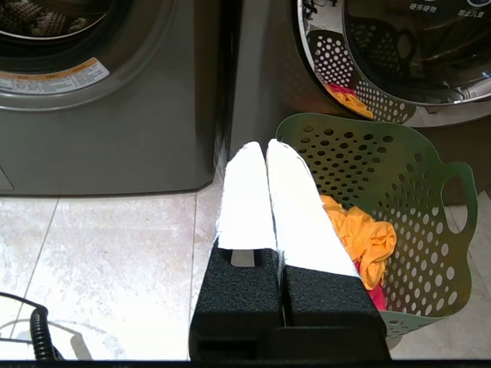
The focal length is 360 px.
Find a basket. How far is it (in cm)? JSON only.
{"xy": [412, 189], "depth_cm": 68.5}
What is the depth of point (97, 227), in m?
0.84
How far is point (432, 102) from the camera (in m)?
0.64
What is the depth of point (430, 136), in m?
0.72
